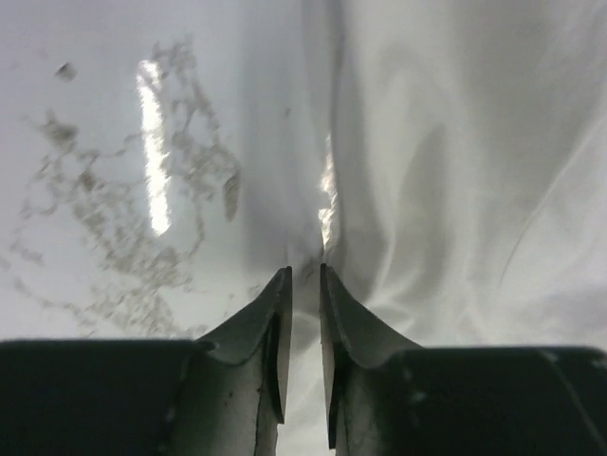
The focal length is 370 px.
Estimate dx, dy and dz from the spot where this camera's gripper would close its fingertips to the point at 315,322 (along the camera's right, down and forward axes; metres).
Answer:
(0.005, 0.024, 0.022)

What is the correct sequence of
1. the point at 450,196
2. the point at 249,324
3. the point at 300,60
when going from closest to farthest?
1. the point at 249,324
2. the point at 300,60
3. the point at 450,196

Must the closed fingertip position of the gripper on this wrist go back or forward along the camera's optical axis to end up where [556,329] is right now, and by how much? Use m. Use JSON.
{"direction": "forward", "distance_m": 0.029}

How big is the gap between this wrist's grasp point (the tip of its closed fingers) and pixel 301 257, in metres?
0.008

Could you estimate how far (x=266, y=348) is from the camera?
7.3 centimetres

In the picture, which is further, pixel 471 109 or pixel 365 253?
pixel 365 253

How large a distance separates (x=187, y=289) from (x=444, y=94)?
123 mm

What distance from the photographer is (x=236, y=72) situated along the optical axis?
4.49 inches

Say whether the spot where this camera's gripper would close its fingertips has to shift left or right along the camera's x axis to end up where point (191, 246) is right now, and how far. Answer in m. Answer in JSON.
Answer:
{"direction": "left", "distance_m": 0.044}

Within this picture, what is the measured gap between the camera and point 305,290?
16.2 cm

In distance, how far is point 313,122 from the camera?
0.125 m

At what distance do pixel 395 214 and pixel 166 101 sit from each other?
3.56 inches

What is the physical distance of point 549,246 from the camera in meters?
0.157

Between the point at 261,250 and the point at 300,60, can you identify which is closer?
the point at 300,60

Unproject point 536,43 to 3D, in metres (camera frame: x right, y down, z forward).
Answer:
(0.074, -0.061, 0.120)

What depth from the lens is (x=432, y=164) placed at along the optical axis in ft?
0.451

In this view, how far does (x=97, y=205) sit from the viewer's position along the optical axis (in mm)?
130

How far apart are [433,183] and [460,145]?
1.6 cm

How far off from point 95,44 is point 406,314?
15.1cm

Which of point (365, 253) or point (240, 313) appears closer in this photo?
point (240, 313)

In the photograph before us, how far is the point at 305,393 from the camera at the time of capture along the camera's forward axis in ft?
0.641

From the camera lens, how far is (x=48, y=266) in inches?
5.50

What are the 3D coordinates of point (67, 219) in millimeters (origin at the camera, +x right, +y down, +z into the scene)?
(-86, -3, 131)

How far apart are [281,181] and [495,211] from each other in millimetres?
87

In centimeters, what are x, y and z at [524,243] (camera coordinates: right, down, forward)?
(9.0, 0.6, 15.5)

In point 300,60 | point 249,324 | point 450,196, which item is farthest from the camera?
point 450,196

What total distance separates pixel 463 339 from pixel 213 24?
0.542 feet
